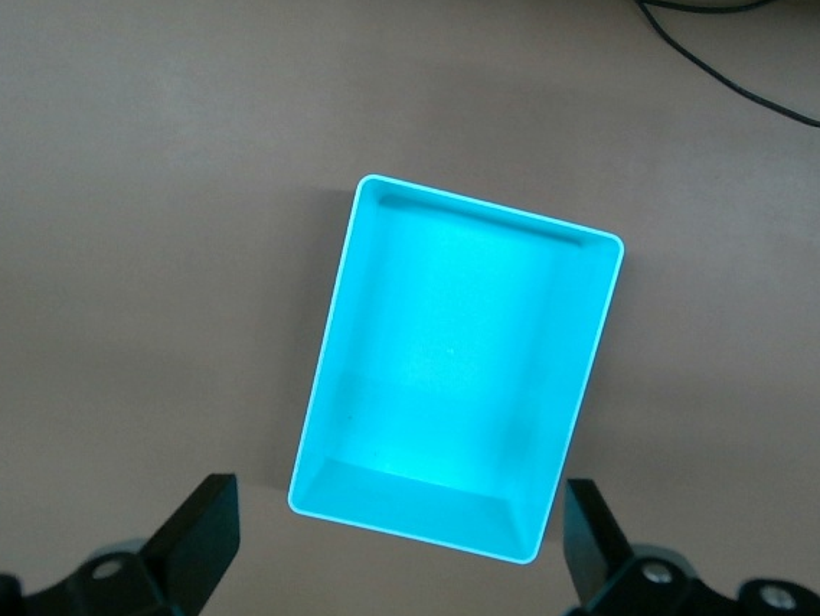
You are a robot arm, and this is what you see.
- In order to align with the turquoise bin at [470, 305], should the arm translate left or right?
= right
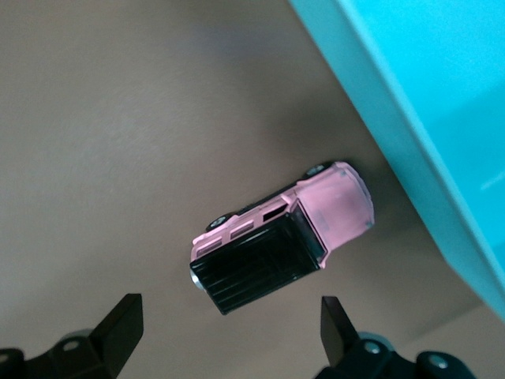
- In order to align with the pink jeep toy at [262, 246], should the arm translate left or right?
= right
